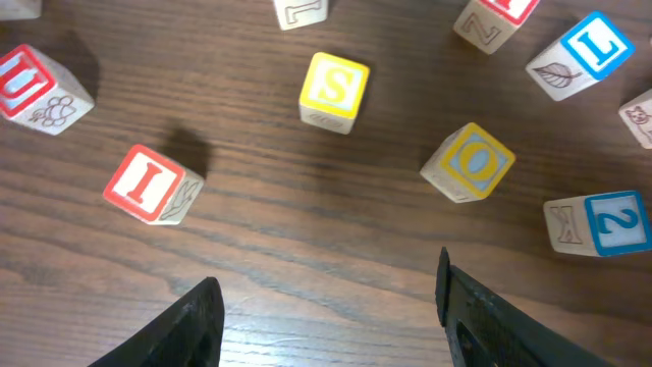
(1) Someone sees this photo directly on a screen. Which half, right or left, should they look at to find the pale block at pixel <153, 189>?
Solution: left
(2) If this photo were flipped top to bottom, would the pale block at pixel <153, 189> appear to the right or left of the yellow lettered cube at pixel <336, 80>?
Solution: left
